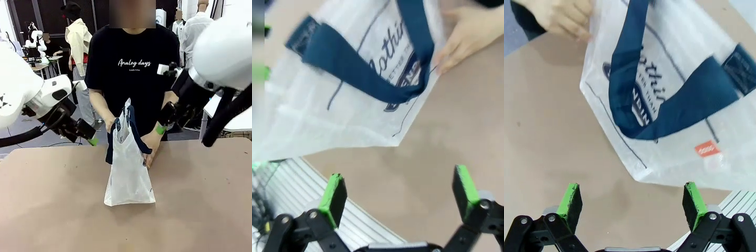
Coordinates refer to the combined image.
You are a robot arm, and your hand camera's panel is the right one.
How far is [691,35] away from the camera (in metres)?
0.155

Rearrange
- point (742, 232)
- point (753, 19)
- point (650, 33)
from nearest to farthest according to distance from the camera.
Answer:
point (742, 232) → point (650, 33) → point (753, 19)

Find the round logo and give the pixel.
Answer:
(641,112)

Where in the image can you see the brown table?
(527, 136)

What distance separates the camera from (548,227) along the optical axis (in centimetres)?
8.4

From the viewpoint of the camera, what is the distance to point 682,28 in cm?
15.9

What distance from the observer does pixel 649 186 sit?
38.4 cm

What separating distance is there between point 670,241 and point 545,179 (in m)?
0.305

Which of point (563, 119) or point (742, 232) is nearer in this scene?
point (742, 232)

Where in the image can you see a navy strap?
(678,110)

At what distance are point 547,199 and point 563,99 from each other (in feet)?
0.714

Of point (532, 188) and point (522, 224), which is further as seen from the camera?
point (532, 188)

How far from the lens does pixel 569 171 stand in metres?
0.371

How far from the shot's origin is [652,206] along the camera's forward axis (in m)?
0.375

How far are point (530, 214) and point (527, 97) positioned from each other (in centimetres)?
26.2

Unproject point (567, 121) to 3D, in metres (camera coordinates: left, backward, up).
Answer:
(0.135, -0.392, 0.010)

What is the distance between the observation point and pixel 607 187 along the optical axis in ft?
1.225

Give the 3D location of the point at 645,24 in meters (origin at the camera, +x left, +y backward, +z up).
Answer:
(-0.015, -0.188, 0.112)

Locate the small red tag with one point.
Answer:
[705, 149]

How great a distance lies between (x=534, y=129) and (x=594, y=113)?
0.139 m

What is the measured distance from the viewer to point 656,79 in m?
0.223
